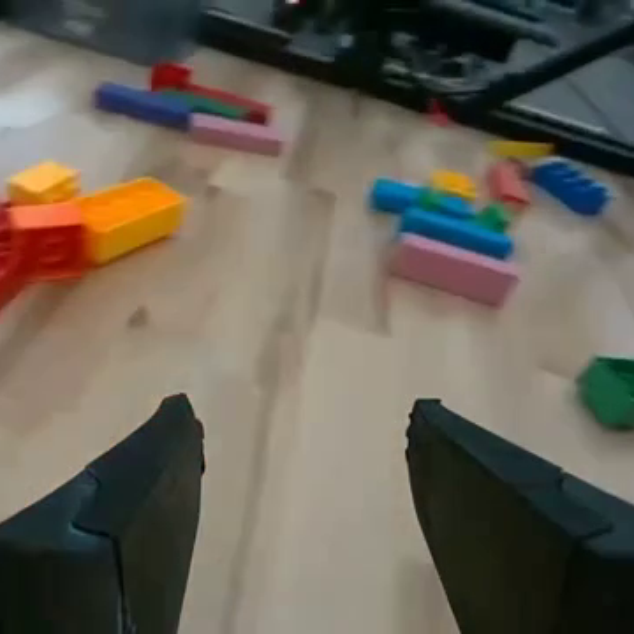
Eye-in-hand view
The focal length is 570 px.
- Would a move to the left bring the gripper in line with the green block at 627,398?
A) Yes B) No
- B
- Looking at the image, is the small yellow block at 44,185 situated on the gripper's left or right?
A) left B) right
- A
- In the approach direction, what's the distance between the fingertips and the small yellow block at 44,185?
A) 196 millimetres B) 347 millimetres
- A
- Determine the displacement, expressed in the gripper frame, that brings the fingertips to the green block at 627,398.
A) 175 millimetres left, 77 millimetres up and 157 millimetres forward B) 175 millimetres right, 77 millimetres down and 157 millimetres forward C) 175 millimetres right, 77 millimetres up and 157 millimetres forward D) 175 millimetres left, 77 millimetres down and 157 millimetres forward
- B
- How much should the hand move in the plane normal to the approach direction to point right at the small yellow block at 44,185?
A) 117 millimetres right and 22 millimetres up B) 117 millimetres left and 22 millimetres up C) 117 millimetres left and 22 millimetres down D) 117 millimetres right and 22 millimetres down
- B
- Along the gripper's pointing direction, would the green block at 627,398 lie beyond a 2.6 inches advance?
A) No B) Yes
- B
